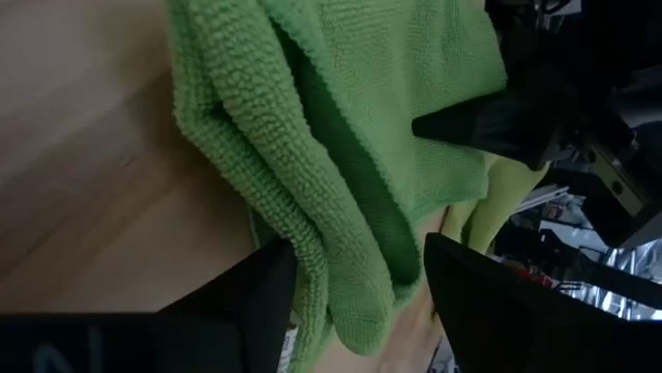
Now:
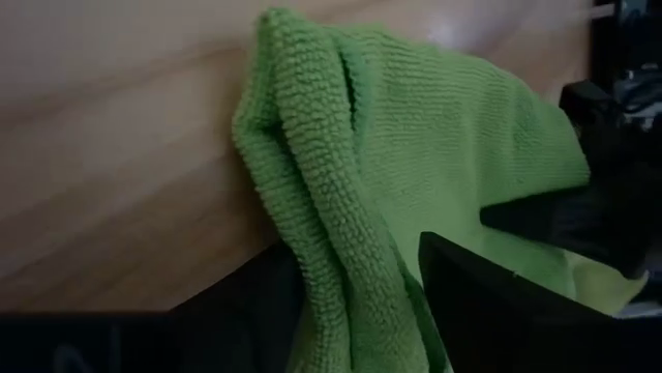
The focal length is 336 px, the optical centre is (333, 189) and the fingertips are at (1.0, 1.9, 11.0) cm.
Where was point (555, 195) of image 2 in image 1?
[478, 100]
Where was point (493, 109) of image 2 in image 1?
[422, 21]
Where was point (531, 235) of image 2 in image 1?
[456, 140]
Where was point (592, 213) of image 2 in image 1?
[509, 115]
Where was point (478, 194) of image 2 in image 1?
[409, 108]
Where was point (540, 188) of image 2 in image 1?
[464, 96]
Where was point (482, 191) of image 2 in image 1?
[413, 105]
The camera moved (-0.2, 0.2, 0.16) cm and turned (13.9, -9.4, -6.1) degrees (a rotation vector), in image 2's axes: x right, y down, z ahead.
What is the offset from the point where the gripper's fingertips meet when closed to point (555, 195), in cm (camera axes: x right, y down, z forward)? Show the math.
In image 1: (478, 100)
Lens distortion: small
Corrected for the turn = (478, 100) rotated by (-13.9, 9.4, 6.1) degrees = (549, 199)
Parallax in x = 549 - 555 = -6 px, too small to triangulate
Depth by eye ≈ 17.4 cm
Right of the camera ≈ 11.7 cm
Down from the camera ≈ 0.3 cm
Offset = (right, down, depth) - fingertips = (11.7, 0.3, 17.4) - (1.0, 1.9, 11.0) = (10.7, -1.6, 6.4) cm
Between the fingers? no
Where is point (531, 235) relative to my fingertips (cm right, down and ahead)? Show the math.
In image 1: (456, 140)
Lens distortion: small
Corrected for the turn = (456, 140) rotated by (-13.9, 9.4, 6.1) degrees = (524, 239)
Parallax in x = 524 - 531 = -7 px, too small to triangulate
Depth by eye ≈ 17.5 cm
Right of the camera = (x - centre x) × depth / focal length = (531 - 333) × 17.5 / 336 = 10.3 cm
Down from the camera = (y - centre y) × depth / focal length = (235 - 189) × 17.5 / 336 = 2.4 cm
Offset = (right, down, depth) - fingertips = (10.3, 2.4, 17.5) - (1.0, 1.9, 11.0) = (9.3, 0.5, 6.5) cm
Between the fingers? no
